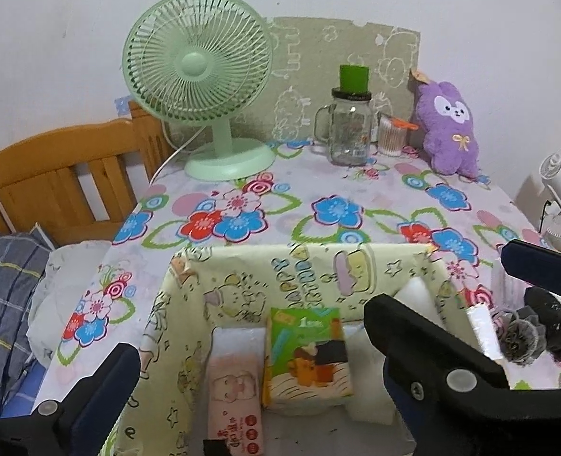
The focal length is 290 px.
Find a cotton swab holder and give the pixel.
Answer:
(392, 136)

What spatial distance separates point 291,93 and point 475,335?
1.906ft

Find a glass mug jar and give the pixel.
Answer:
(347, 127)

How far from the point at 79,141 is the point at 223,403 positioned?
69.2 cm

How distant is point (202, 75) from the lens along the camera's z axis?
1.159ft

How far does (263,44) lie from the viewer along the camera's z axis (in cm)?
35.9

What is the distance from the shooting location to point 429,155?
0.549 meters

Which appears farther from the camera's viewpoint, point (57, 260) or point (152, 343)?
point (57, 260)

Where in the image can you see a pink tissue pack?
(235,400)

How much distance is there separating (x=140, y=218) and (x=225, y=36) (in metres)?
0.298

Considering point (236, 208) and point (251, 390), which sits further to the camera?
point (236, 208)

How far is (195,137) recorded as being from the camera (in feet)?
2.099

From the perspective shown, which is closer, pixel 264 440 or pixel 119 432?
pixel 119 432

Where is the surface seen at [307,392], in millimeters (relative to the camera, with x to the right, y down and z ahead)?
(18, 99, 158)

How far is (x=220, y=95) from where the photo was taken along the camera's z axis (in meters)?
0.386

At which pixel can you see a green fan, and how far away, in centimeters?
(199, 81), 35.9 centimeters

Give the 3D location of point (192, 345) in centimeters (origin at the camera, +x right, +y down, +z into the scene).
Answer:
(-6.4, 8.6, 19.8)

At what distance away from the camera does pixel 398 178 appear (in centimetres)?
50.3

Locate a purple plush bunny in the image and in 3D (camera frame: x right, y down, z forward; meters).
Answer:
(450,129), at (0.344, -0.207, 0.501)

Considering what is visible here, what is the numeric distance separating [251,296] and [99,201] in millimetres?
697

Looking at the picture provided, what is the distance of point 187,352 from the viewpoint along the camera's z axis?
0.186 metres

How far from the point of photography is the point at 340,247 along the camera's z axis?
0.669 feet

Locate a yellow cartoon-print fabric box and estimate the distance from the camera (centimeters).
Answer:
[295, 267], 20.8 centimeters
